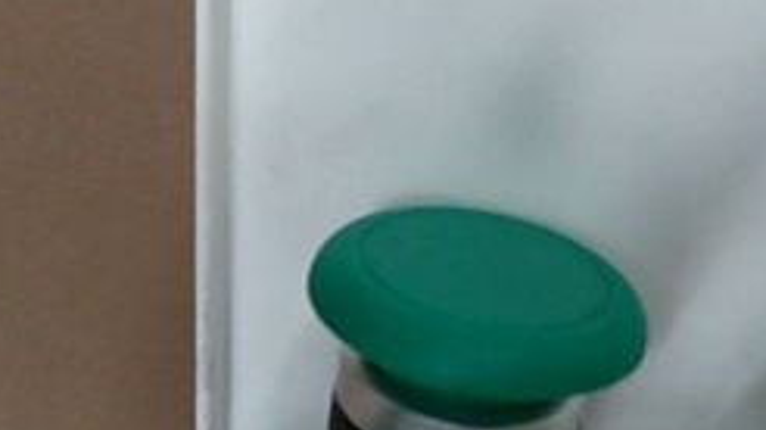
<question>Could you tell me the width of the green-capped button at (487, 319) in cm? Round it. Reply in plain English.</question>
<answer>The real width of the green-capped button at (487, 319) is roughly 4 cm.</answer>
